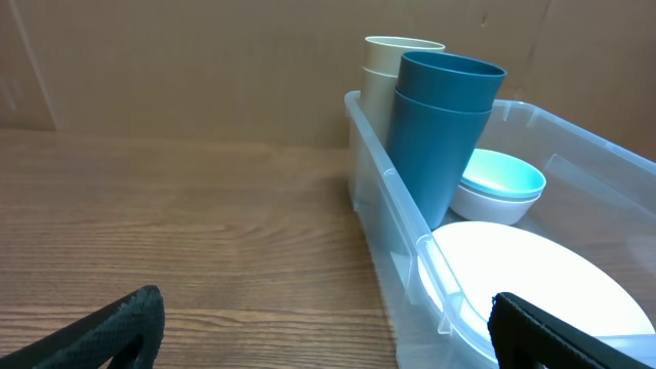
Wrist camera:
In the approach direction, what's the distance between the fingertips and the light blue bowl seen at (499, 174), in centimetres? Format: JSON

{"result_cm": 33.9}

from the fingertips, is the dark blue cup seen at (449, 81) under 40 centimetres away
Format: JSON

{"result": true}

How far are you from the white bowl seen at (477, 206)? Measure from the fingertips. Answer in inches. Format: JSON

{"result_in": 14.0}

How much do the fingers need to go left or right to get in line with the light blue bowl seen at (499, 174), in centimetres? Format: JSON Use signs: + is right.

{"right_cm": 23.0}

